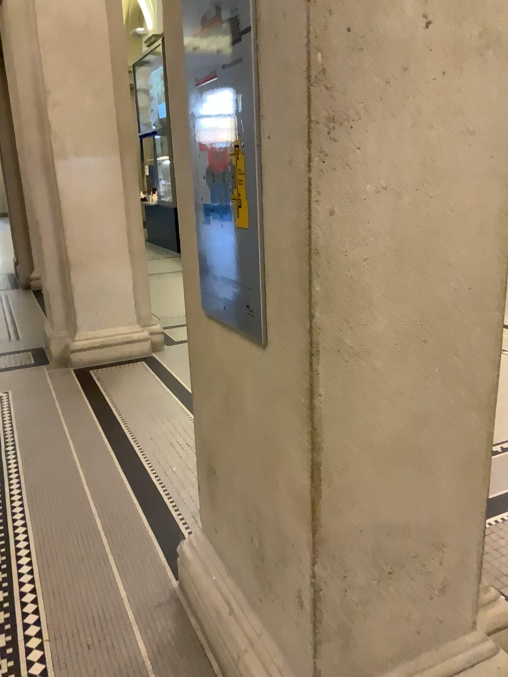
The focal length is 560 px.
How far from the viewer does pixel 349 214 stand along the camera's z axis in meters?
1.14

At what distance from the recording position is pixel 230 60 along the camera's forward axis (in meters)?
1.30

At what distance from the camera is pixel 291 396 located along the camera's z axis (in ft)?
4.20

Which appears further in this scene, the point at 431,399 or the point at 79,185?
the point at 79,185

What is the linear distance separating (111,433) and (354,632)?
244 centimetres

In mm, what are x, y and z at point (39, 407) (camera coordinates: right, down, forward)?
(-1526, 546, 4035)

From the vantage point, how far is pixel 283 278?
1229mm

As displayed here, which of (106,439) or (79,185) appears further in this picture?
(79,185)

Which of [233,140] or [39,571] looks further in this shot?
[39,571]

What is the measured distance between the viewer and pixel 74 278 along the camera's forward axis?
15.8ft

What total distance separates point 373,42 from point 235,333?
2.50 feet

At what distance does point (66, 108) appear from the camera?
4488 mm

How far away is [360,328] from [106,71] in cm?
430

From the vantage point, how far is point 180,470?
311 cm

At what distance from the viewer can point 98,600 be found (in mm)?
2188

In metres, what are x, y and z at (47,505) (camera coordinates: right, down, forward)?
(-1.03, 0.88, 2.84)

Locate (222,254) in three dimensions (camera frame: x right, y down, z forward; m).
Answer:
(-0.08, -0.21, 1.51)

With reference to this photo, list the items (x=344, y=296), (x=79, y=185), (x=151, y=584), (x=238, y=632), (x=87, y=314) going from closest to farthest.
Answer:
(x=344, y=296) < (x=238, y=632) < (x=151, y=584) < (x=79, y=185) < (x=87, y=314)

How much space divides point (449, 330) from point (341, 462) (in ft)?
1.32

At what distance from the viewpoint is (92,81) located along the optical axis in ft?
15.0

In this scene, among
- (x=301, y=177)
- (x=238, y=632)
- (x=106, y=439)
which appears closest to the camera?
(x=301, y=177)

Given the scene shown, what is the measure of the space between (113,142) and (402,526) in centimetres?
438

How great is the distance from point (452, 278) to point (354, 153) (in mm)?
388
